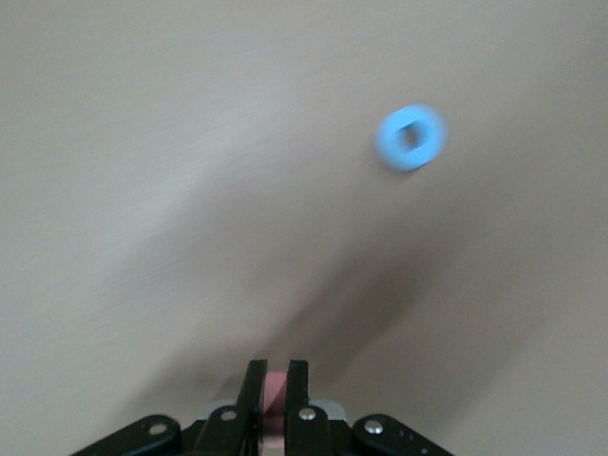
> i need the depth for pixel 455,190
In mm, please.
178 mm
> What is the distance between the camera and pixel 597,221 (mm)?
185 mm
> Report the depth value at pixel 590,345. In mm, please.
188 mm
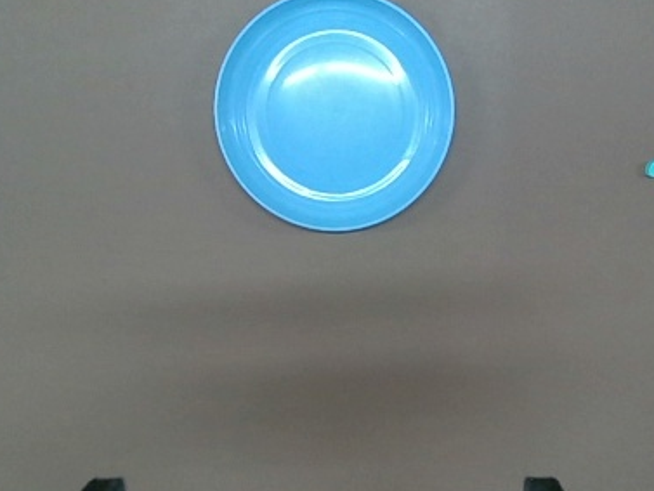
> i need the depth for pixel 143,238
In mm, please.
599 mm
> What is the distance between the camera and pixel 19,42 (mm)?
573 mm
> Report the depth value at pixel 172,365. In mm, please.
618 mm
